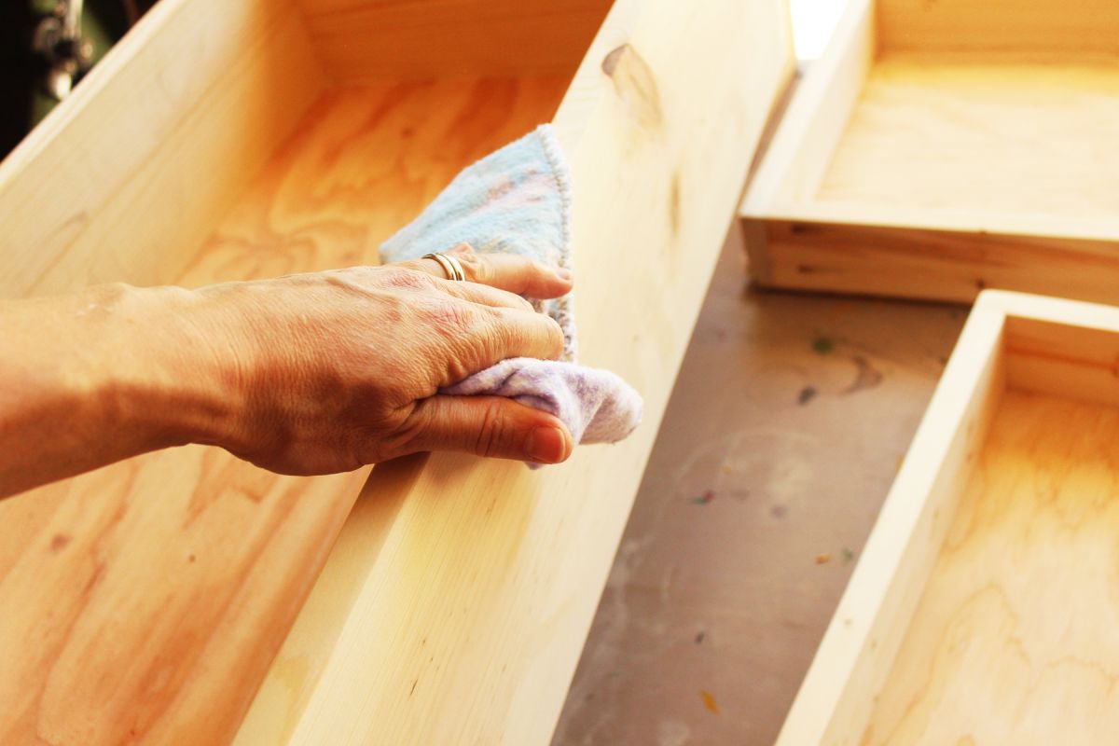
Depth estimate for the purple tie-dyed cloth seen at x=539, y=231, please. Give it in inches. 24.5 inches
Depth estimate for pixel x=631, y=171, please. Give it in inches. 27.7 inches
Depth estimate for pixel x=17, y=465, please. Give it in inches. 18.7 inches
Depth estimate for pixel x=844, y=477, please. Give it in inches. 33.0 inches
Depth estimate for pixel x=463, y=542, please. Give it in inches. 22.3 inches
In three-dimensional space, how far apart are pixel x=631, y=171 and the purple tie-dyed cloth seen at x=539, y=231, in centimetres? 9.8 centimetres
